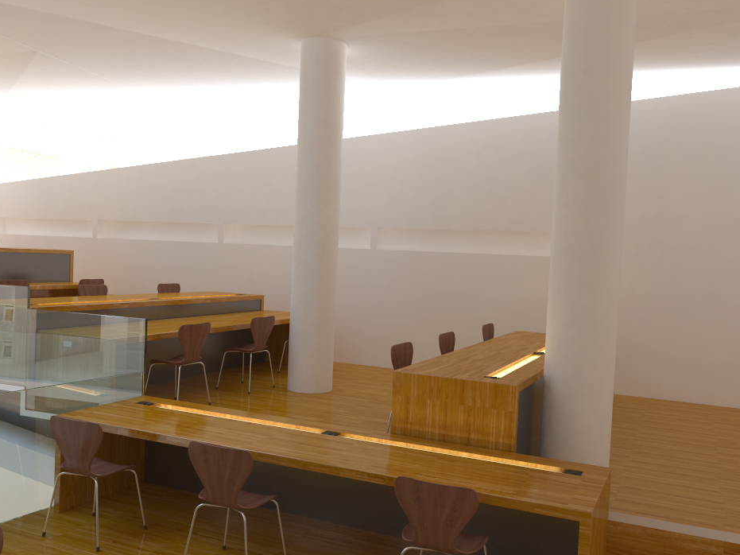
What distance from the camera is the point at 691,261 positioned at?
686 centimetres

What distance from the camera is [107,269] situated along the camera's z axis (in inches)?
396

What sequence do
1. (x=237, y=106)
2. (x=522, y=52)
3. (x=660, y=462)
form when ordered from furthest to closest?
(x=237, y=106)
(x=522, y=52)
(x=660, y=462)

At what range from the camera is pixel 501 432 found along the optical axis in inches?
156

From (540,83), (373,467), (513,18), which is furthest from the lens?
(540,83)

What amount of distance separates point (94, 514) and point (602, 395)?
3.17 m

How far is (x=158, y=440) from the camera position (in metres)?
4.01

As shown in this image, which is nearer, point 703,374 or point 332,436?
point 332,436

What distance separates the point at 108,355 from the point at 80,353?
0.25 meters

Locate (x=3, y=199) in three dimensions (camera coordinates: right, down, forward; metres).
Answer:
(-5.62, -1.19, 10.96)

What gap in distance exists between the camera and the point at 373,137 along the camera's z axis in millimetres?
8299

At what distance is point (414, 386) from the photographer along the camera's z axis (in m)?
4.18

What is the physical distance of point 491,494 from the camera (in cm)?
319

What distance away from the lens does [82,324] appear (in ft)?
17.2

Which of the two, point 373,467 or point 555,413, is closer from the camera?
point 373,467

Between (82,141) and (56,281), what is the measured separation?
2.44 meters

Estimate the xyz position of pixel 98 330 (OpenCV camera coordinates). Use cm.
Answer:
(-198, 39, 518)

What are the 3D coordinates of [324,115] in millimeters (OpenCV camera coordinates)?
(-413, -1476, 6469)

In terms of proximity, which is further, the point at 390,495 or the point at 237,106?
the point at 237,106

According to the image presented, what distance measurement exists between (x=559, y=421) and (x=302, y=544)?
169 cm

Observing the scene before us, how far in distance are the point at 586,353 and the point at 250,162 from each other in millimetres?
5932

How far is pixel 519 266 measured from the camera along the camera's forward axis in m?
7.58

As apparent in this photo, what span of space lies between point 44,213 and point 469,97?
6615mm
